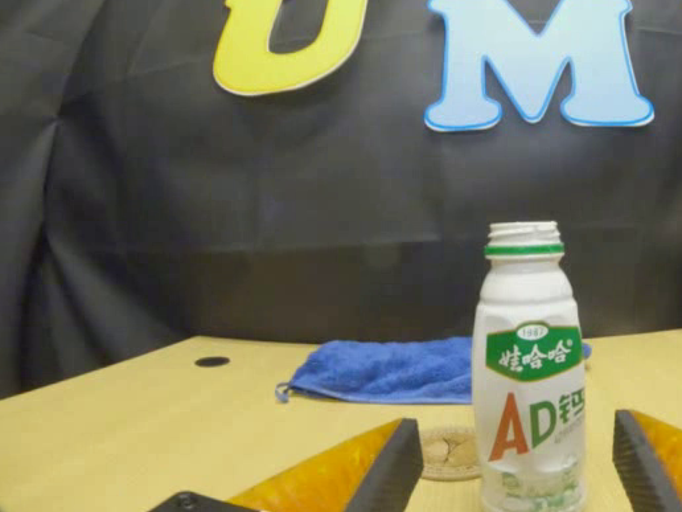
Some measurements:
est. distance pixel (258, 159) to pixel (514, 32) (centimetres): 48.9
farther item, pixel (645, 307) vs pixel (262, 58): pixel (262, 58)
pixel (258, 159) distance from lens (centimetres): 72.0
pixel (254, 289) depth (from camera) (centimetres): 75.2
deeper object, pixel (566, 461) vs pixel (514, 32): pixel (514, 32)
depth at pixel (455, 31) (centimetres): 59.9
